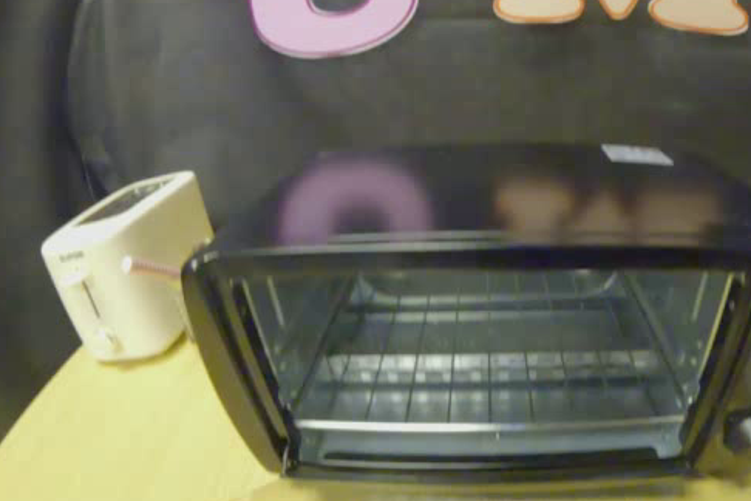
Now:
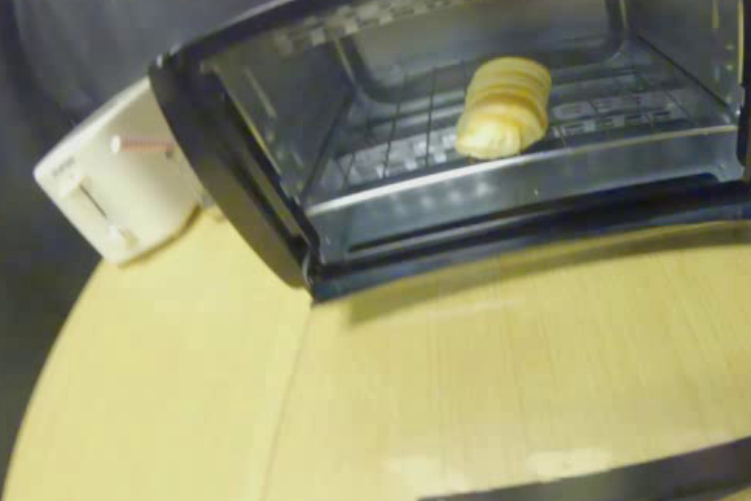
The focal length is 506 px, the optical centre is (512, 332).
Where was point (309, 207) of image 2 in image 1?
[298, 419]
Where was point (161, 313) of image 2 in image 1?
[133, 430]
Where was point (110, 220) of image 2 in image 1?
[102, 321]
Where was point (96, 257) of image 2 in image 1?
[78, 343]
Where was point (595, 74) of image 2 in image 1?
[578, 304]
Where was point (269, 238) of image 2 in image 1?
[257, 433]
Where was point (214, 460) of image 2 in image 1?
out of view
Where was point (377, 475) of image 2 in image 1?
out of view
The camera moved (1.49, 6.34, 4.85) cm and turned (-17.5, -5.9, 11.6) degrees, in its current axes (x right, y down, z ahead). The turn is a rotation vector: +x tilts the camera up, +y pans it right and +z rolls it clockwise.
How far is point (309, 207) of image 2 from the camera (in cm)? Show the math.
Same point in image 1: (298, 419)
Lens distortion: too large to triangulate
Estimated depth ≈ 24.2 cm
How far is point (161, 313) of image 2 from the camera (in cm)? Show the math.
Same point in image 1: (133, 430)
Lens distortion: too large to triangulate
Estimated depth ≈ 34.5 cm
